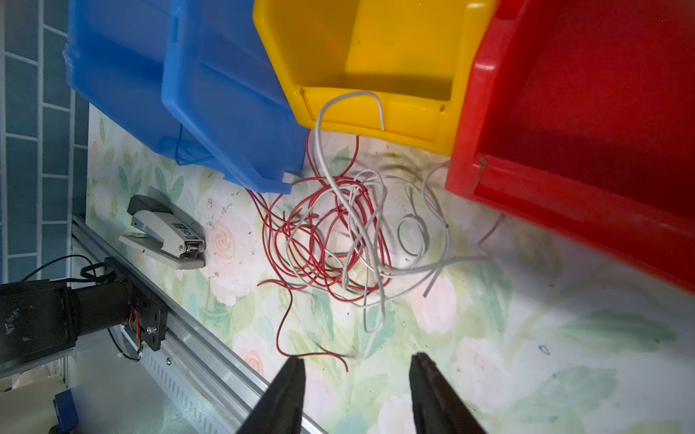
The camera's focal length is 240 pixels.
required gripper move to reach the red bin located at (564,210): right by 0.092 m; up by 0.046 m; forward by 0.036 m
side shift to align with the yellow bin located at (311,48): left by 0.027 m
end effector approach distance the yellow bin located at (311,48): 0.129 m
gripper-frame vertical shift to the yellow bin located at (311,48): up by 0.113 m
